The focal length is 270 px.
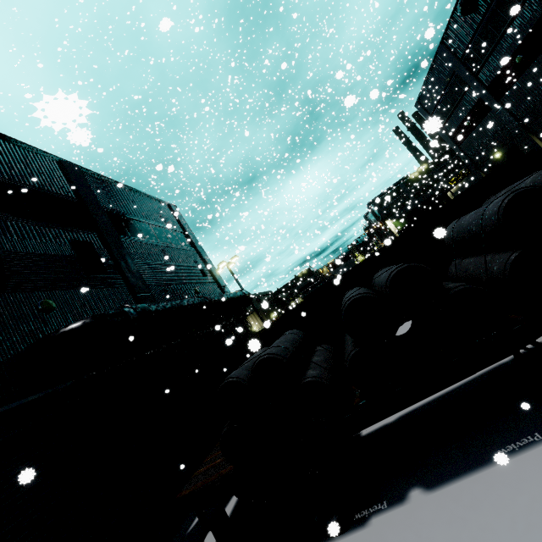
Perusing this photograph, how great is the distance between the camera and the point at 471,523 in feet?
11.4

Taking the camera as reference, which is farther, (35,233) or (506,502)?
(35,233)

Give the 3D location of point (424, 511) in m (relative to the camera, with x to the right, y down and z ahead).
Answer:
(2.27, 3.55, 4.00)

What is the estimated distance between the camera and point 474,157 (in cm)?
2847

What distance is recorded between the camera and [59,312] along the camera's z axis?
8.24 m

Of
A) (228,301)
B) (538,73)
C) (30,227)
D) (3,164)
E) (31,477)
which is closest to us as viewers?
(31,477)

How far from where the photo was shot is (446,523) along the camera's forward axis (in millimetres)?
3654

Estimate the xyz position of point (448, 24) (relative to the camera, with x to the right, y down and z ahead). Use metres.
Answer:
(13.85, -19.27, 21.16)

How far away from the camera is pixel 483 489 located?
149 inches

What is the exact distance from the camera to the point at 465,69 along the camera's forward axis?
22359 mm

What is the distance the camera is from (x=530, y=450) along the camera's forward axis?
3.87 metres

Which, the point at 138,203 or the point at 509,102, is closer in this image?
the point at 138,203

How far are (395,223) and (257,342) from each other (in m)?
76.7

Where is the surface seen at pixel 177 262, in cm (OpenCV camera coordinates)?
(-560, -48, 1620)

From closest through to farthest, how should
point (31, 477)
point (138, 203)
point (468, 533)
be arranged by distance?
point (31, 477) < point (468, 533) < point (138, 203)

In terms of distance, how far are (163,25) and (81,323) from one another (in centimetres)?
715

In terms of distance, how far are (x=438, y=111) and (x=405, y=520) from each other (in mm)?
36187

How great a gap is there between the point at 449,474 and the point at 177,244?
17.2 metres

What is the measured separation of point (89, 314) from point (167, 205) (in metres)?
13.0

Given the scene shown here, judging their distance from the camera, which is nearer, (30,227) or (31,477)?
(31,477)

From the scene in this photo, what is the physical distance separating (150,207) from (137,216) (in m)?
2.25

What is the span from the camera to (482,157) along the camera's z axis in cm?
2742

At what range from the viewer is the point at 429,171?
226ft
